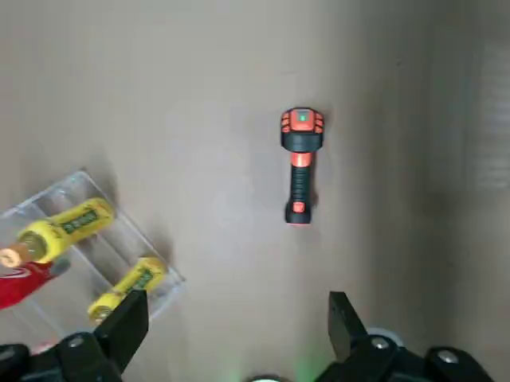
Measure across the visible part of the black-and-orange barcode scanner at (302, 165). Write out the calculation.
True size ≈ 19.3 cm
Endpoints: (302, 107), (302, 224)
Size in the image = 224 - 107 = 117 px
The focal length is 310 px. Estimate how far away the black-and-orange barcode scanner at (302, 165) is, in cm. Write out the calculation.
Distance = focal length × true size / size in the image = 310 × 19.3 / 117 = 51.1 cm
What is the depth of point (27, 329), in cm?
72.9
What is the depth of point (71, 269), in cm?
67.8
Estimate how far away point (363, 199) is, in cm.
57.9
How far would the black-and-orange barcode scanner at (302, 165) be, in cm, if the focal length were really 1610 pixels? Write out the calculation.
Distance = focal length × true size / size in the image = 1610 × 19.3 / 117 = 265.6 cm
